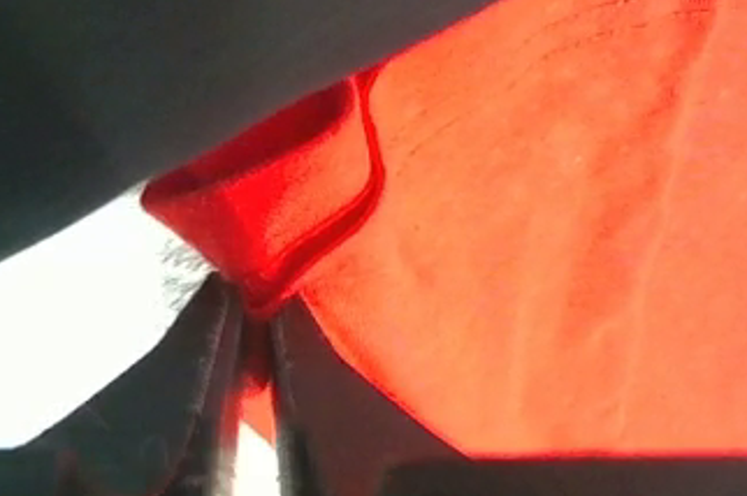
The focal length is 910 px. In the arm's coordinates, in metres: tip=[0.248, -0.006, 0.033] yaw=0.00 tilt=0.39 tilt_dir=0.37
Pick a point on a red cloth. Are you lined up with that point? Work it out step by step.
Red cloth: pixel (680, 202)
Spot straight below the gripper: (233, 263)
Offset right in the picture ≈ 0.108 m
Offset up in the picture ≈ -0.026 m, ignoring height (the point only appears above the landing spot because of the viewpoint)
Picture right, in the arm's axes = (cos(yaw), sin(yaw)) = (cos(0.00), sin(0.00)) = (1.000, 0.000)
Picture up, in the arm's axes = (-sin(yaw), cos(yaw)) = (0.000, 1.000)
Move = offset right × picture right + offset up × picture up = 0.108 × (1.000, 0.000) + (-0.026) × (0.000, 1.000) = (0.108, -0.026) m
New position = tip + move = (0.248, -0.006) + (0.108, -0.026) = (0.356, -0.032) m
Length of the move = √(0.108² + (-0.026)²) = 0.111 m
Lined up (within 0.02 m)? 0.111 ≥ 0.02, so no
